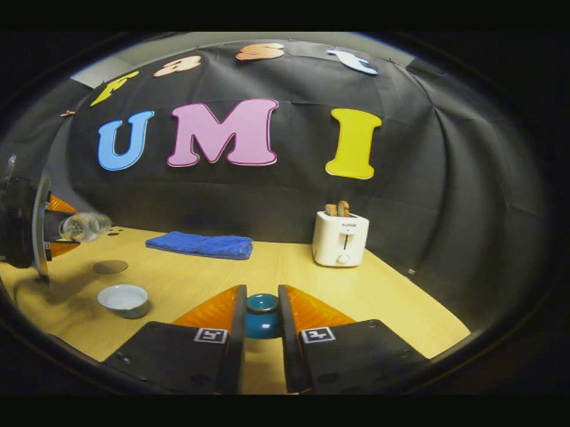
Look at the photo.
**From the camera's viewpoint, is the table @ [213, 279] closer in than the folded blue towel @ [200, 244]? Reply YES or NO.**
YES

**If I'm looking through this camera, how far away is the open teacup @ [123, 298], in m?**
0.154 m, roughly.

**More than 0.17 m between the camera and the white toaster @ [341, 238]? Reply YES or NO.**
YES

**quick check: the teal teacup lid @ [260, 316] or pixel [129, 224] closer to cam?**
the teal teacup lid @ [260, 316]

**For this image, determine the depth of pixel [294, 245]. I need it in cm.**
About 62.3 cm.

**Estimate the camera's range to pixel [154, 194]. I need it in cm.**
Its depth is about 55.4 cm.

